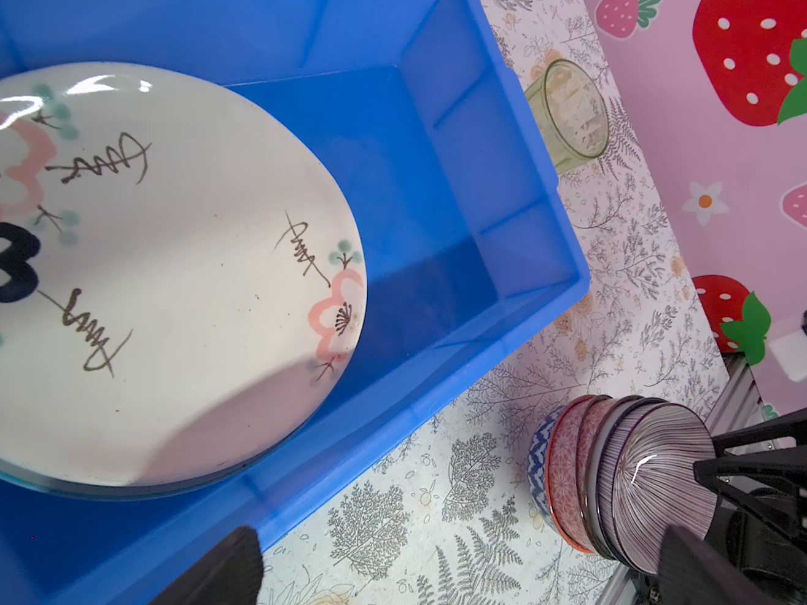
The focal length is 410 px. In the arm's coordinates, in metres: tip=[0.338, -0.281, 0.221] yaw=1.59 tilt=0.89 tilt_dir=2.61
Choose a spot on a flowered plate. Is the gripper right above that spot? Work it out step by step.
Flowered plate: at (131, 272)
Where the gripper would land: (323, 491)
Gap right in the image ≈ -0.088 m
Gap up in the image ≈ 0.099 m
Image right, in the arm's axes = (cos(yaw), sin(yaw)) = (cos(1.59), sin(1.59)) = (-0.019, 1.000)
Image up, in the arm's axes = (-sin(yaw), cos(yaw)) = (-1.000, -0.019)
Move = gap right * image right + gap up * image up = -0.088 * (-0.019, 1.000) + 0.099 * (-1.000, -0.019) = (-0.097, -0.090) m
Goal = tip + move = (0.338, -0.281) + (-0.097, -0.090) = (0.241, -0.371) m
Length of the move = sqrt((-0.097)^2 + (-0.090)^2) = 0.132 m
Lined up (within 0.02 m)? 0.132 >= 0.02, so no
